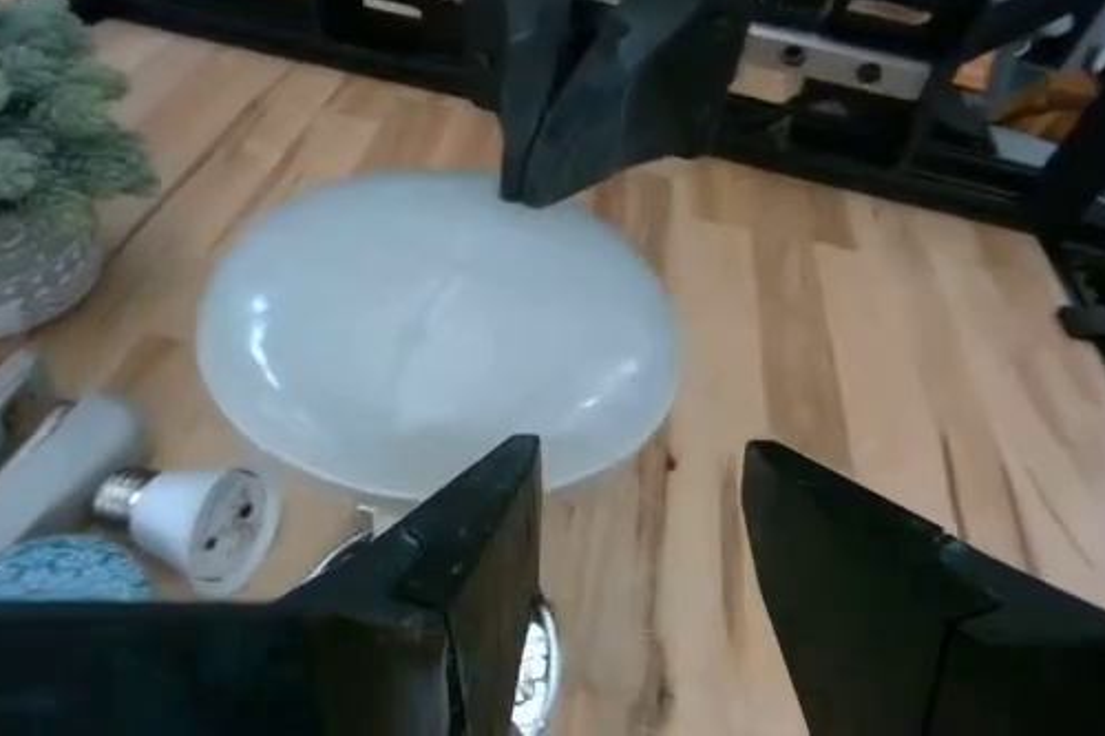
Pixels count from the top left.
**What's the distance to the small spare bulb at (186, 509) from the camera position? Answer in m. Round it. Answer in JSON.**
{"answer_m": 0.24}

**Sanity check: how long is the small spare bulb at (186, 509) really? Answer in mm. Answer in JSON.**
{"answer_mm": 50}

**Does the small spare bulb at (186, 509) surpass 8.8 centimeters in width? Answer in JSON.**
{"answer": false}

